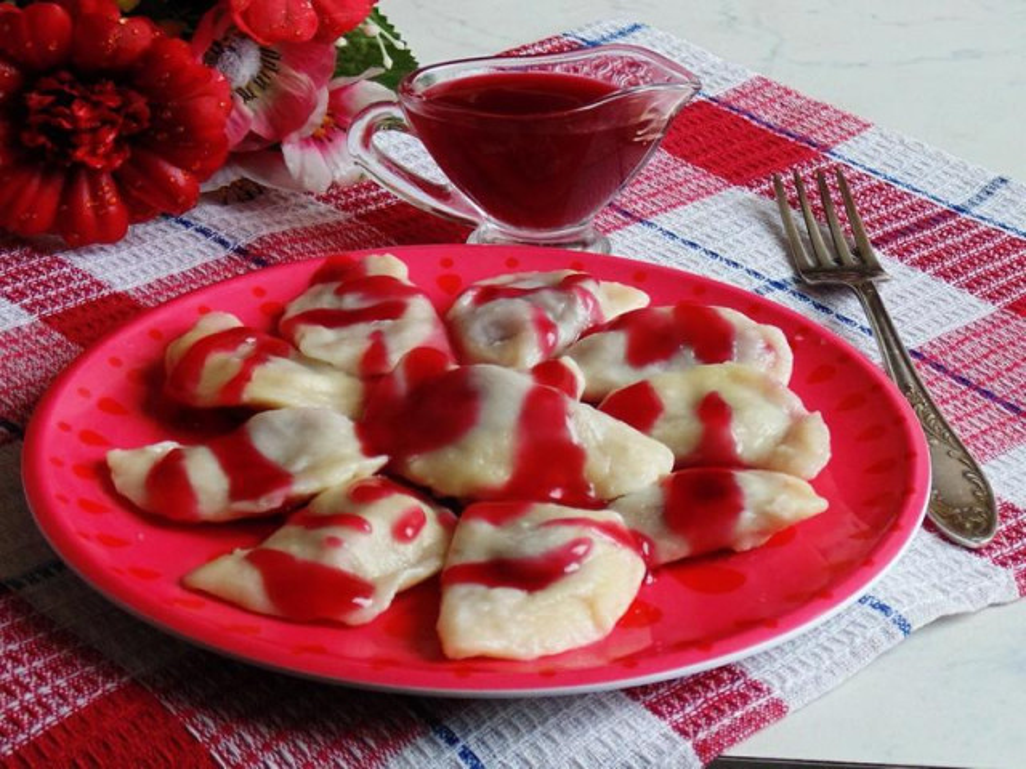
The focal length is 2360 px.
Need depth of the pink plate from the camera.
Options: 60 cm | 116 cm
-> 60 cm
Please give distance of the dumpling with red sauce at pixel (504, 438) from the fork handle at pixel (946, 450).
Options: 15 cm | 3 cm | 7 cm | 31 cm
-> 15 cm
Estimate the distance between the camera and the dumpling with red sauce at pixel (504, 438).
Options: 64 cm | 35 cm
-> 64 cm
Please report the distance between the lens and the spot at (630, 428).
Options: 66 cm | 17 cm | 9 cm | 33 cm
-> 66 cm
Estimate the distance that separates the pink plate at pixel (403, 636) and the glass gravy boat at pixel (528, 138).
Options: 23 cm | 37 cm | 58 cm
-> 23 cm
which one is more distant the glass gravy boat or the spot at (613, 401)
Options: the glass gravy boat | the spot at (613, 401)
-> the glass gravy boat
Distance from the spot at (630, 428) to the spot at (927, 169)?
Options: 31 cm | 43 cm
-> 31 cm
